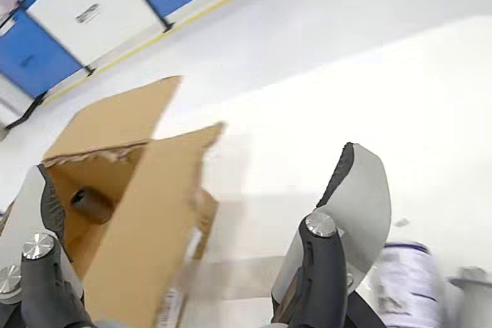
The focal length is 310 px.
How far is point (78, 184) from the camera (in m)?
0.578
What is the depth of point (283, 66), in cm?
176.7
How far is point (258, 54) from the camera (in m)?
1.996
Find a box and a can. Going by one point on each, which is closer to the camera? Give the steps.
Box: at (132, 262), depth: about 27.6 cm
Can: at (407, 283), depth: about 23.6 cm
Compare the depths: 23.6 < 27.6
Answer: can
